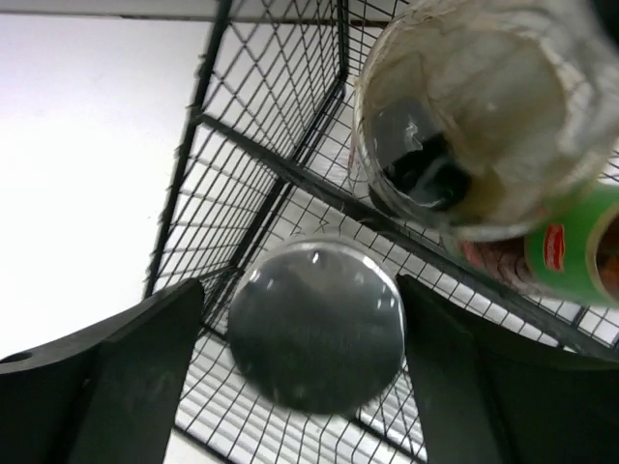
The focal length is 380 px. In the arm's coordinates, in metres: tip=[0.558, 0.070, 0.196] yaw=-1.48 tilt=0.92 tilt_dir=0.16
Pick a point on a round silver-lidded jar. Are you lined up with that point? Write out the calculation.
Round silver-lidded jar: at (316, 338)
Where the gripper would land if lowered straight down: (298, 284)
Error right in the picture ~ 0.010 m
Error up in the picture ~ -0.014 m
Picture right, in the arm's axes = (cos(yaw), sin(yaw)) = (cos(-1.48), sin(-1.48)) = (0.091, -0.996)
Picture up, in the arm's axes = (-sin(yaw), cos(yaw)) = (0.996, 0.091)
Move = error right * picture right + error up * picture up = 0.010 * (0.091, -0.996) + (-0.014) * (0.996, 0.091) = (-0.013, -0.011) m
Goal = tip + move = (0.558, 0.070) + (-0.013, -0.011) = (0.545, 0.059) m
Distance to move = sqrt((-0.013)**2 + (-0.011)**2) = 0.017 m
Lined up (within 0.02 m)? 0.017 < 0.02, so yes
